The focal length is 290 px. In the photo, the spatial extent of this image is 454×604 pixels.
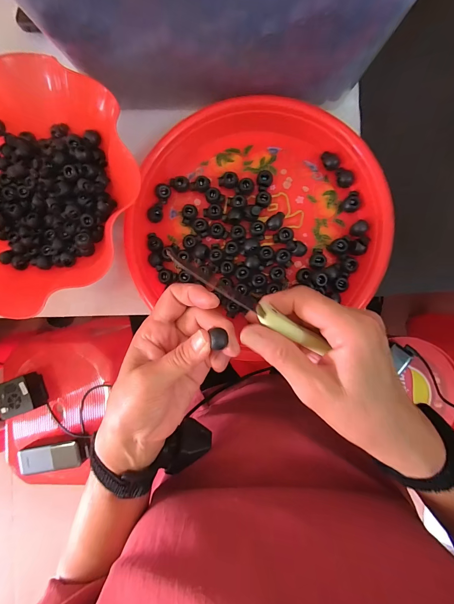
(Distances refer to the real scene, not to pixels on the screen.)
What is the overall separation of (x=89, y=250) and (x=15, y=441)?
1.968 ft

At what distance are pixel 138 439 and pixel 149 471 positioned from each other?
0.160 feet

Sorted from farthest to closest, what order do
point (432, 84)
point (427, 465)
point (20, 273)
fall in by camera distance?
point (432, 84), point (20, 273), point (427, 465)

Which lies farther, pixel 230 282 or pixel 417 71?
pixel 417 71

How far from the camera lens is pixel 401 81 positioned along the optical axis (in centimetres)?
42.5

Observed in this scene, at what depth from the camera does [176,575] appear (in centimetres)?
19.3

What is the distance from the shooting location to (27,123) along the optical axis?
0.291m

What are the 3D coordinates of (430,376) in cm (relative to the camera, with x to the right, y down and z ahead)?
(44.8, 16.5, 65.8)

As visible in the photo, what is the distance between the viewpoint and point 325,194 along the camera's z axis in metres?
0.289

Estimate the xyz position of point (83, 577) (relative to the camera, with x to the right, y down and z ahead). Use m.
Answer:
(-0.138, 0.264, 0.265)

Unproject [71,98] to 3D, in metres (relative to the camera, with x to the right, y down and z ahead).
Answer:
(-0.145, -0.189, 0.262)

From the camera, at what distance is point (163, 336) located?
8.74 inches

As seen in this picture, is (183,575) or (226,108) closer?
(183,575)

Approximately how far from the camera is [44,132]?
296 millimetres

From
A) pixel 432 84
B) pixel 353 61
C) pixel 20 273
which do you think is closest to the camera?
pixel 353 61

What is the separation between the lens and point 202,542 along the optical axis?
0.702 ft

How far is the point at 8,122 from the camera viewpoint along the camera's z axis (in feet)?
0.939

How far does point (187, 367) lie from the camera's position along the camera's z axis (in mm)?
201

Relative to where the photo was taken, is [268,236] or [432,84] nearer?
[268,236]

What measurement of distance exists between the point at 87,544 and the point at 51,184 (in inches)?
13.83

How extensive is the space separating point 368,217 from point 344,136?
77mm

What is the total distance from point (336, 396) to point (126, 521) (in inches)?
9.29

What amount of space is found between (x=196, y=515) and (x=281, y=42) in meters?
0.375
